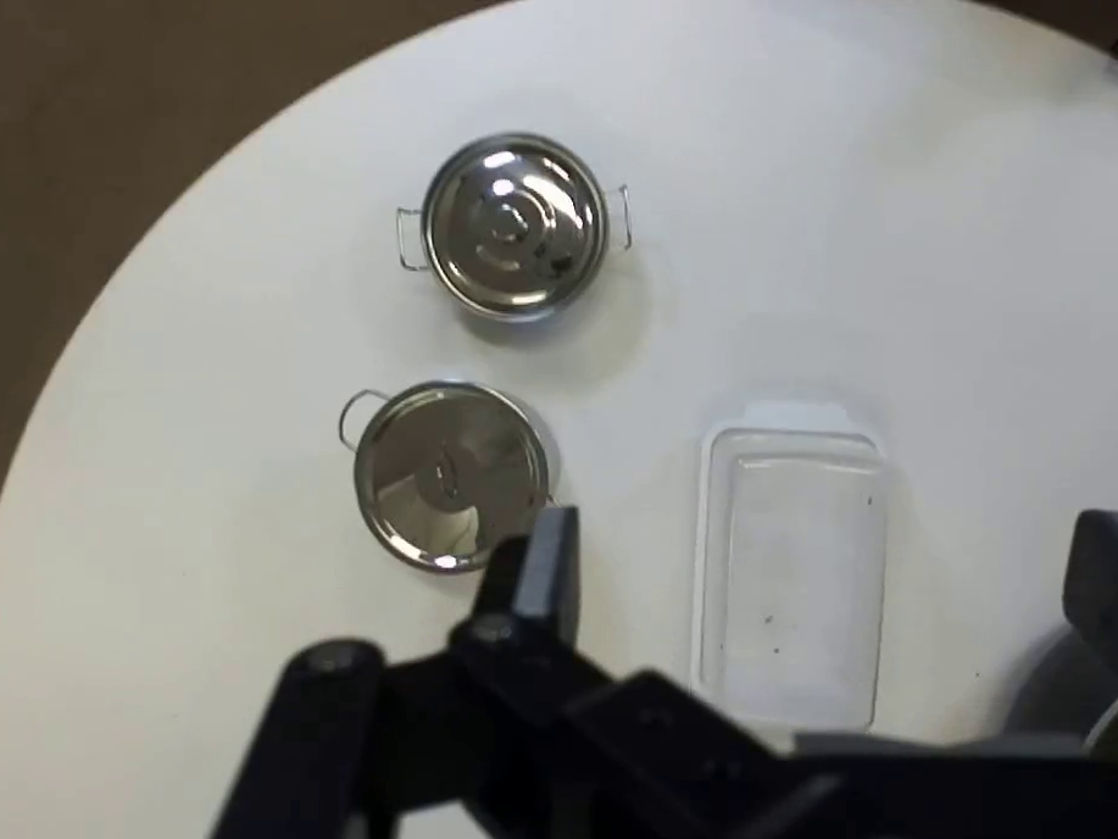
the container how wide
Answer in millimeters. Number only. 109
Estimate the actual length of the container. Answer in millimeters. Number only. 173
